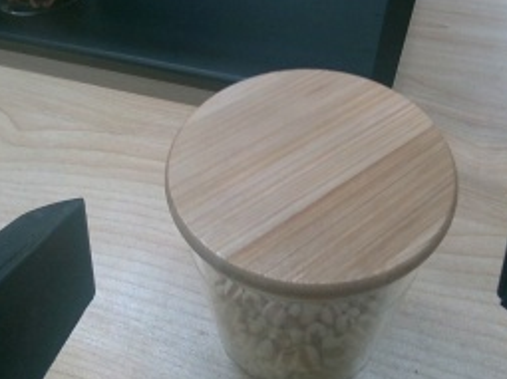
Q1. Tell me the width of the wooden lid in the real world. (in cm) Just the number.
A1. 6.2

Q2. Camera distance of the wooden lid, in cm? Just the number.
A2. 9.5

